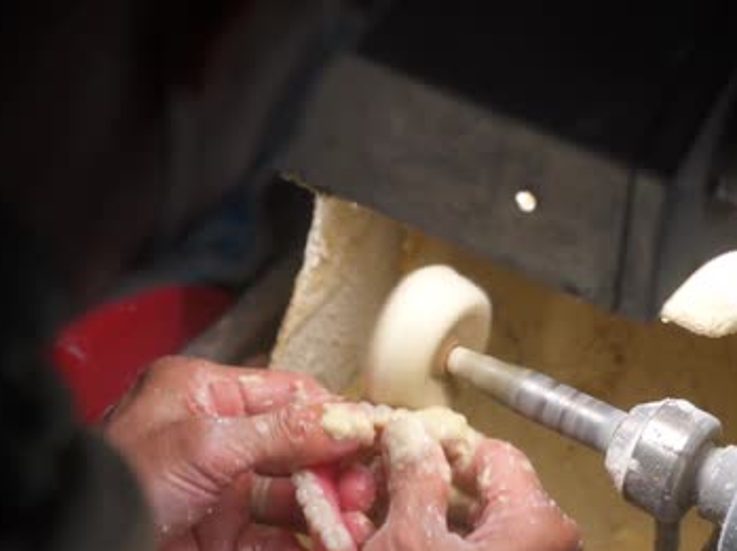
1. Next: overall length of the white polishing cone. A rough figure will do. Use a full sentence.
The estimate for the length of the white polishing cone is 84 millimeters.
